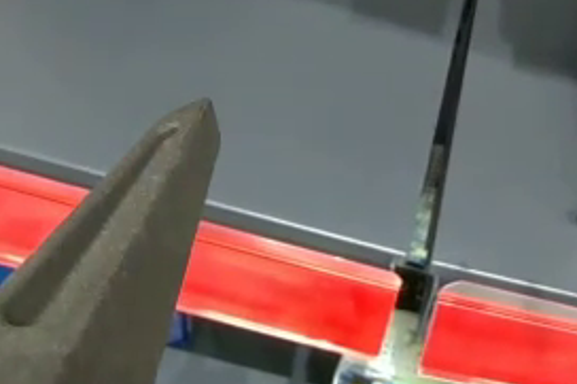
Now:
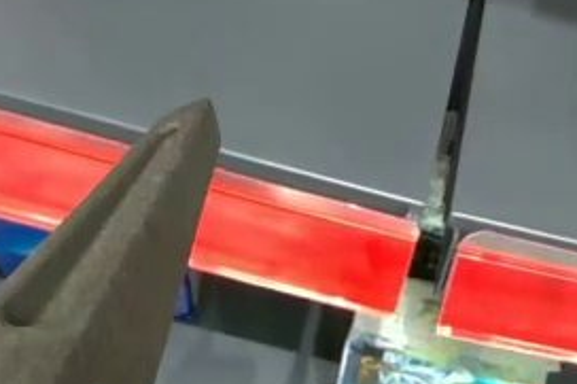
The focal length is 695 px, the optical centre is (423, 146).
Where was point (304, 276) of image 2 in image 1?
[290, 321]
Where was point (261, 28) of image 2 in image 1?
[255, 83]
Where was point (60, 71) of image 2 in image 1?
[65, 127]
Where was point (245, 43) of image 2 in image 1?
[239, 98]
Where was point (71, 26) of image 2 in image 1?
[75, 83]
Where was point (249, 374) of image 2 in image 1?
out of view
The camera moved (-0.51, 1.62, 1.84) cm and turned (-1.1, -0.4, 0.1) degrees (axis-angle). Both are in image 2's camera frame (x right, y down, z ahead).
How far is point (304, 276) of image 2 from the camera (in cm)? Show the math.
Same point in image 1: (290, 321)
Lens distortion: small
Without the rotation = (290, 321) rotated by (1.1, 0.4, -0.1) degrees = (296, 307)
Shift in y = 307 - 276 = 31 px
Pixels from centre = 307 - 146 = 161 px
Depth = (focal length · move down - pixels from centre · move ahead) / shift = (695 · 1.62 - 161 · 1.84) / 31 = (1125.9 - 296.24) / 31 = 829.66 / 31 = 26.8 cm
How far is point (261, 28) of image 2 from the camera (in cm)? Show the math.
Same point in image 1: (255, 83)
Lens distortion: small
Without the rotation = (255, 83) rotated by (1.1, 0.4, -0.1) degrees = (260, 70)
Shift in y = 70 - 28 = 42 px
Pixels from centre = 70 - 146 = -76 px
Depth = (focal length · move down - pixels from centre · move ahead) / shift = (695 · 1.62 - (-76) · 1.84) / 42 = (1125.9 - (-139.84)) / 42 = 1265.74 / 42 = 30.1 cm
